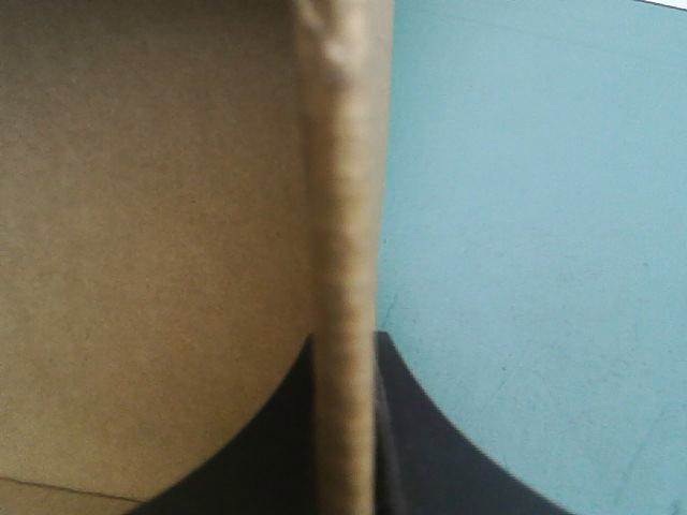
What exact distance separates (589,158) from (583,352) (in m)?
0.135

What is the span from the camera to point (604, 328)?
1.100 ft

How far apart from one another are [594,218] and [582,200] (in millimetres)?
15

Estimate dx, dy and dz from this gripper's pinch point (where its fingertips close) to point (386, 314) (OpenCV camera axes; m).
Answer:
(0.028, 0.022, 0.226)

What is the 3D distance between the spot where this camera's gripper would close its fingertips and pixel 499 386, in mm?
236

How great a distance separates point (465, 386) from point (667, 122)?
0.762 ft

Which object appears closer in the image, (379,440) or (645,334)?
(379,440)

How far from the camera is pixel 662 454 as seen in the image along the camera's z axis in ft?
1.017

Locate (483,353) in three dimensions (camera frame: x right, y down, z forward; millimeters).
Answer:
(89, 76, 336)

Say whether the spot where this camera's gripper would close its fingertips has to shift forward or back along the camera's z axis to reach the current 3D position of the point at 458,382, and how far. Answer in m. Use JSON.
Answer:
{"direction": "forward", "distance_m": 0.209}

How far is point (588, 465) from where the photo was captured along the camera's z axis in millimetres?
312

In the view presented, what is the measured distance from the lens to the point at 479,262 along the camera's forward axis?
35.5 centimetres

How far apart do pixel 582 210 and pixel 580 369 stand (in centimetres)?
10.6

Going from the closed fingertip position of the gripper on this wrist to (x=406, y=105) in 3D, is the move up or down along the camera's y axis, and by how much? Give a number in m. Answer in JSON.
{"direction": "up", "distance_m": 0.126}

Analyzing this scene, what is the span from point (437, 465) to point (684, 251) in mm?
347

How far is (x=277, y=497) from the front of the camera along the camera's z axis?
62 mm

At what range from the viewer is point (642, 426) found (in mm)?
316

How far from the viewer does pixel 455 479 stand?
2.64 inches

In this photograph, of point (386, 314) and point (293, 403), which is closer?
point (293, 403)

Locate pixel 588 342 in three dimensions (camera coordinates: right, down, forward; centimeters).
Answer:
(15.4, 6.9, 33.3)

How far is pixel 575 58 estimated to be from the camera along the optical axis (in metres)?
0.389

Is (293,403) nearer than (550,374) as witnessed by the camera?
Yes

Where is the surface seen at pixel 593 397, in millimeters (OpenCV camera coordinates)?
(151, 100, 323)

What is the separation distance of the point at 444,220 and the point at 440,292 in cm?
5.1

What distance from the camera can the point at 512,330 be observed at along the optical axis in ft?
1.113
